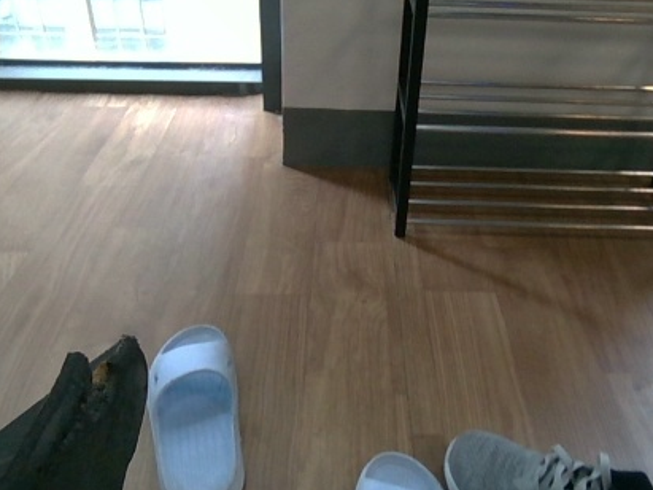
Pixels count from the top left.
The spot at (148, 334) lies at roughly 31 inches from the camera.
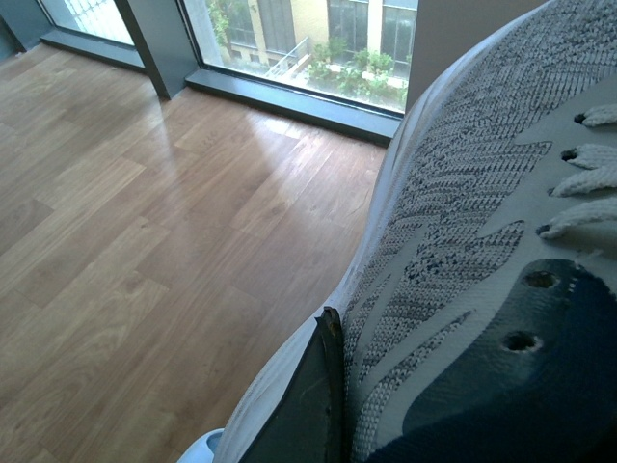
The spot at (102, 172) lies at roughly 52 inches from the camera.
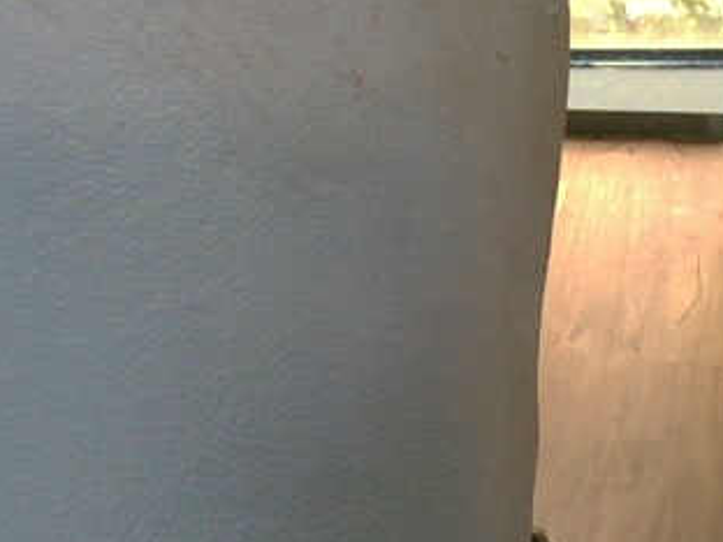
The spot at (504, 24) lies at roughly 3 inches from the camera.
